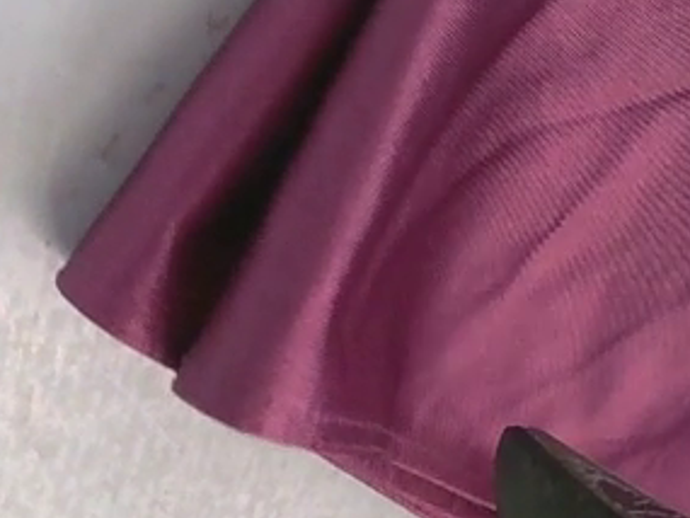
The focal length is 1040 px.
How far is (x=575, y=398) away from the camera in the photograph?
270 millimetres

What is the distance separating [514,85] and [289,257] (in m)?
0.060

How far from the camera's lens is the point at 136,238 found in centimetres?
16.9

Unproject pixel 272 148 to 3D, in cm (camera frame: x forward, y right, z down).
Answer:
(17.2, -1.2, -1.8)

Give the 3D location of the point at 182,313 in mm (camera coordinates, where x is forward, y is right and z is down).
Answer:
(179, -29, 10)

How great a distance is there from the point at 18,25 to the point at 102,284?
0.043 meters

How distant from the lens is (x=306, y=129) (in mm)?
181

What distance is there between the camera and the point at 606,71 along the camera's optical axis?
0.220 metres

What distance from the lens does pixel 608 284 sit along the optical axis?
0.255 meters

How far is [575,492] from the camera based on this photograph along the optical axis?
0.117 meters

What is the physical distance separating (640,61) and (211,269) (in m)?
0.104

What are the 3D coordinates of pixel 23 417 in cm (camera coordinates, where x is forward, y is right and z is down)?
(19.3, -6.2, 3.0)

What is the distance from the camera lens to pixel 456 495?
255mm

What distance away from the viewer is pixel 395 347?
227mm

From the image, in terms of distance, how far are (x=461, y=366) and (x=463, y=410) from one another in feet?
0.040

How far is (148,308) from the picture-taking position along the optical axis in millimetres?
175

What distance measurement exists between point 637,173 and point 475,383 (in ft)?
0.196
